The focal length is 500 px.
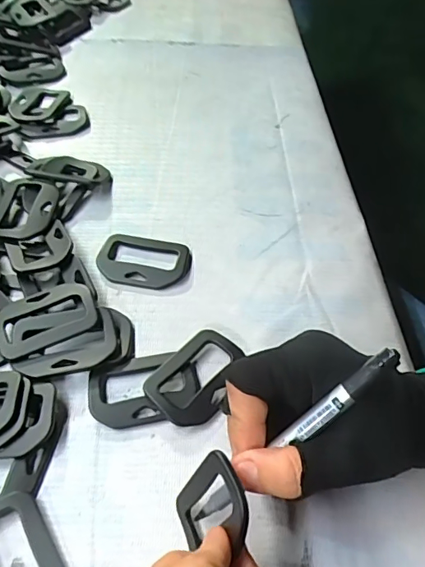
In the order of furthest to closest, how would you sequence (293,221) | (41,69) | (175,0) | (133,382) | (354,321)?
1. (175,0)
2. (41,69)
3. (293,221)
4. (354,321)
5. (133,382)

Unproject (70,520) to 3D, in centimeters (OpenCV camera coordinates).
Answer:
(-7.1, 11.8, 24.5)

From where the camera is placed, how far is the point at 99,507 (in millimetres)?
249

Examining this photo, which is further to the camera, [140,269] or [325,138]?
[325,138]

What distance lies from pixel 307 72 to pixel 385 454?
41.2cm

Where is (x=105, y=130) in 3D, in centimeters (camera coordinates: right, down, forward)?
(-9.2, -13.2, 43.5)

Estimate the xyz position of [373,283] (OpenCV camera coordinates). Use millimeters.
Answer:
(113, 0, 345)

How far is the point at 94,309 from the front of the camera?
0.998ft

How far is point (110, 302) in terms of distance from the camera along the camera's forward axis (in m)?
0.327

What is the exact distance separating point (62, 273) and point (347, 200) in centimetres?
22.4

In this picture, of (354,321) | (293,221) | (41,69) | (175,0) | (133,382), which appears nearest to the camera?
(133,382)

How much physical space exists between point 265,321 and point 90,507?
149 mm

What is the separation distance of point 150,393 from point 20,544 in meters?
0.095

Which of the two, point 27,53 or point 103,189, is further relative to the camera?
point 27,53

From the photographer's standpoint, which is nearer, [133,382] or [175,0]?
[133,382]

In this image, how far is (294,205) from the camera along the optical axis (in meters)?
0.388

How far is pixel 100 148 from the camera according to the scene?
0.422 m

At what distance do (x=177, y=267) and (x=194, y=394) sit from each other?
0.317ft

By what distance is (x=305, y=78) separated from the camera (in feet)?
1.646

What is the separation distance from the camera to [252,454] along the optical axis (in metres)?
0.214

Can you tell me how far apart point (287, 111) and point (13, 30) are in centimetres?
30.0

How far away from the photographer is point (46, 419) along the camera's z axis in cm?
26.5

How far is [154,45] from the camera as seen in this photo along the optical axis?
0.527m
